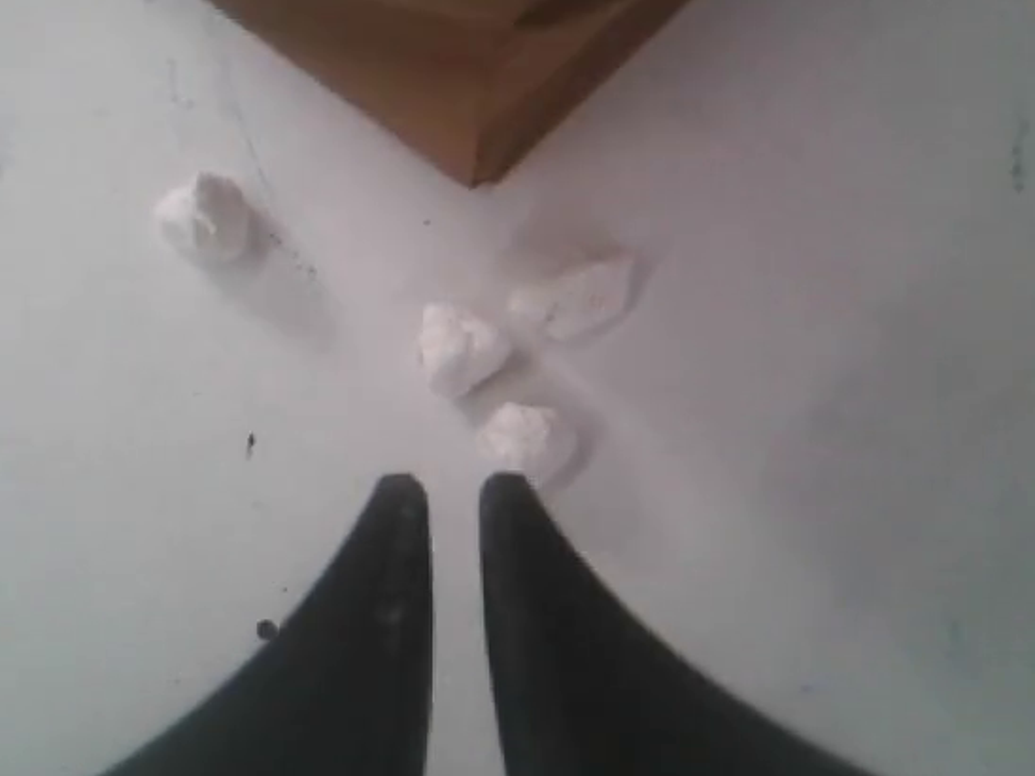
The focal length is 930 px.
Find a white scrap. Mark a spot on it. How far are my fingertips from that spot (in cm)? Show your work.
Where the fingertips would meet: at (431, 548), depth ≈ 12.0 cm
White scrap: at (465, 350), depth ≈ 22.1 cm
Forward = object depth − fingertip depth = 22.1 − 12.0 = 10.1 cm
Right of the fingertips ≈ 0.8 cm
Down from the fingertips ≈ -2.0 cm
Total distance = √(forward² + right² + down²) = √(10.1² + 0.8² + (-2.0)²) = 10.3 cm
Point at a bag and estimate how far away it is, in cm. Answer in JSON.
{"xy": [461, 10], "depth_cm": 15.9}
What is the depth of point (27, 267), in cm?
22.8
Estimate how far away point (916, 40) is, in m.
0.230
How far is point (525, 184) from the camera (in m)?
0.228
